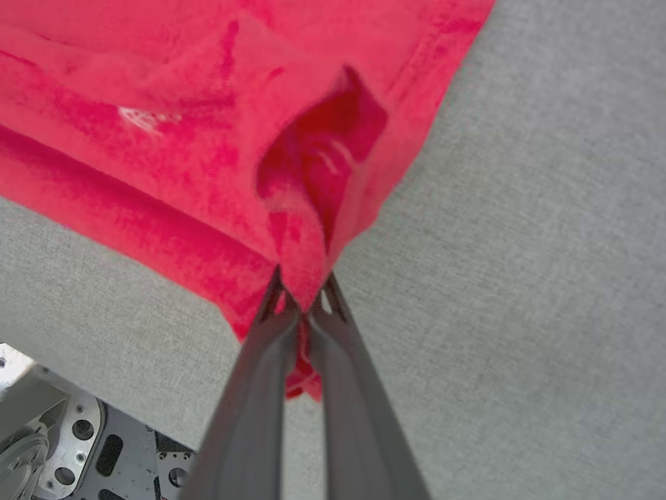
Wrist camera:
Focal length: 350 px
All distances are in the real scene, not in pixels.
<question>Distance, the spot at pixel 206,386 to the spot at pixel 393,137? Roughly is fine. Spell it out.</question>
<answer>one hundred forty-seven millimetres</answer>
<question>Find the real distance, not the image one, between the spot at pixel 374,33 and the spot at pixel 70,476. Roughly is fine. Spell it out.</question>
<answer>five hundred ninety millimetres</answer>
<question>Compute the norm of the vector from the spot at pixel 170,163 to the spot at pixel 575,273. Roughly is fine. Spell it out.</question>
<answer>one hundred eighty-two millimetres</answer>
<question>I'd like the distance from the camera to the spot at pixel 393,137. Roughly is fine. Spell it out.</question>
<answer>one hundred forty-three millimetres</answer>
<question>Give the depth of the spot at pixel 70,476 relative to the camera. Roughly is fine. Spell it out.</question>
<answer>four hundred eight millimetres</answer>
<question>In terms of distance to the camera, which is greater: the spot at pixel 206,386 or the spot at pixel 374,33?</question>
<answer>the spot at pixel 206,386</answer>
